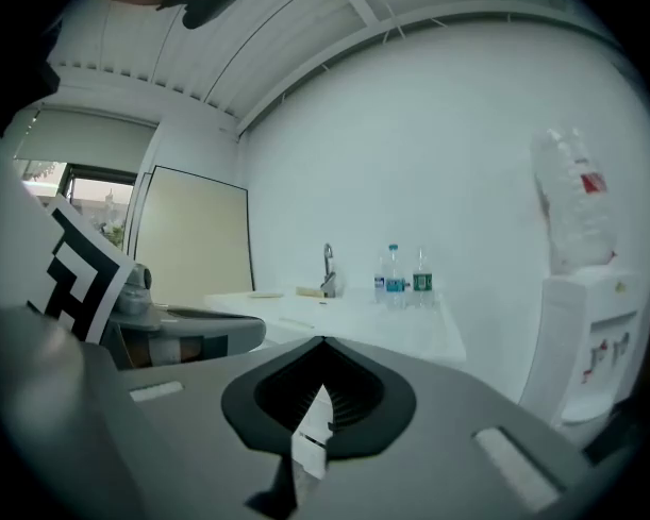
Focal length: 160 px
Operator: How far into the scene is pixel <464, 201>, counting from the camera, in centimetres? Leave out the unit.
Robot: 49.1
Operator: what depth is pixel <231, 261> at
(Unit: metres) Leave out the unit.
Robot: 1.255
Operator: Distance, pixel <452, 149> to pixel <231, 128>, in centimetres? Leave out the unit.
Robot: 244.4
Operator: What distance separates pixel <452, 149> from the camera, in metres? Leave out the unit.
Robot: 0.501
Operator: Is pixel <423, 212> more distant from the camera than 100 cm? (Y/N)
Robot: N.
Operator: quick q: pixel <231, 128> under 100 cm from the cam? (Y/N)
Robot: N.
